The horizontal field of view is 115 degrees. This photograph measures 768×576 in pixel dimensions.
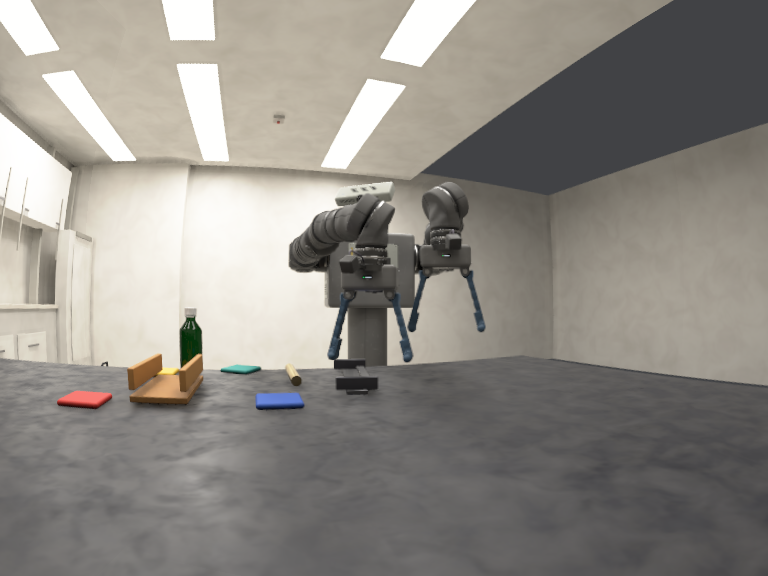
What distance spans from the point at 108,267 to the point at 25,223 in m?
1.444

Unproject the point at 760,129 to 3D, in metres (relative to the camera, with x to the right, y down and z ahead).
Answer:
(4.690, -1.974, 2.790)

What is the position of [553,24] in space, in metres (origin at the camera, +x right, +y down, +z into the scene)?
(1.231, -1.914, 2.123)

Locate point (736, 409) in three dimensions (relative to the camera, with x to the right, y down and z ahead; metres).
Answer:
(0.475, 0.164, 0.340)

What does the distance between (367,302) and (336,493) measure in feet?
3.524

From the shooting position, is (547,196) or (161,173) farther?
(547,196)

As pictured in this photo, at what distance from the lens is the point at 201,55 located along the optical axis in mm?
2473

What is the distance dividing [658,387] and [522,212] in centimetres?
671.1

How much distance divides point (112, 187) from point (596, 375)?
5.795 meters

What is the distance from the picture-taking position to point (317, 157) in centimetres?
495.9

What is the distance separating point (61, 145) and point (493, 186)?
687.4 cm

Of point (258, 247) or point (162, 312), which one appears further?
point (258, 247)

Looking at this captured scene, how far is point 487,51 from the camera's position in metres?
2.578

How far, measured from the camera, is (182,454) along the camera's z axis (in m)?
0.312

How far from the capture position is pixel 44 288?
11.878 feet

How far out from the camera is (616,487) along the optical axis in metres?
0.236

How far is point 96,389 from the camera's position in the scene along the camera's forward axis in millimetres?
499

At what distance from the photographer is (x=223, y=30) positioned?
2213mm

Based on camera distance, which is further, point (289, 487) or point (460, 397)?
point (460, 397)

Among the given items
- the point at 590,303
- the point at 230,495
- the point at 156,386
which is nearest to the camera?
the point at 230,495

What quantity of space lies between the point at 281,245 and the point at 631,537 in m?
5.413

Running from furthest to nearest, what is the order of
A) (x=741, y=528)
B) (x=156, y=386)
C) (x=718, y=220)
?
(x=718, y=220), (x=156, y=386), (x=741, y=528)

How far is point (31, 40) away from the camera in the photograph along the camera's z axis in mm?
1593
